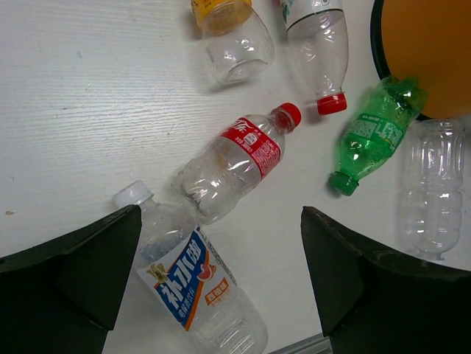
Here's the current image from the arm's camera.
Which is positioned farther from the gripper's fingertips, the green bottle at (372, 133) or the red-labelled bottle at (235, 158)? green bottle
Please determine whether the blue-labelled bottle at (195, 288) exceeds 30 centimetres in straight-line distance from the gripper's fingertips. No.
